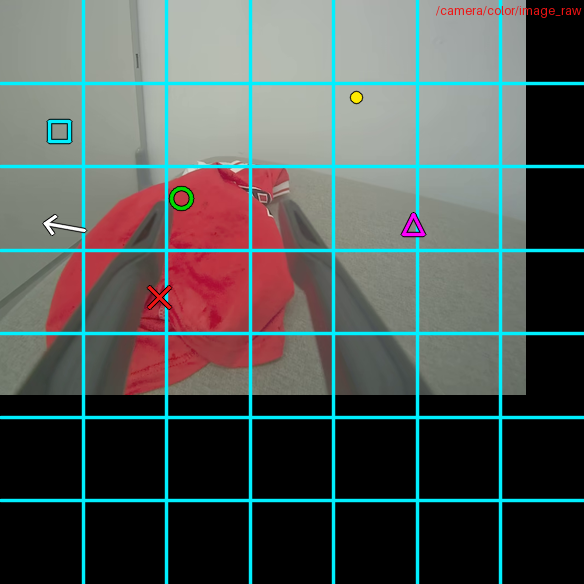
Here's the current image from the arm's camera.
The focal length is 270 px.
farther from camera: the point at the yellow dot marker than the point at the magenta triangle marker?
yes
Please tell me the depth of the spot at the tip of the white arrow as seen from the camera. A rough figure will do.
23 inches
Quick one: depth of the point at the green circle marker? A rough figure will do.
11 inches
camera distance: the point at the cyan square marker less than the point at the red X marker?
no
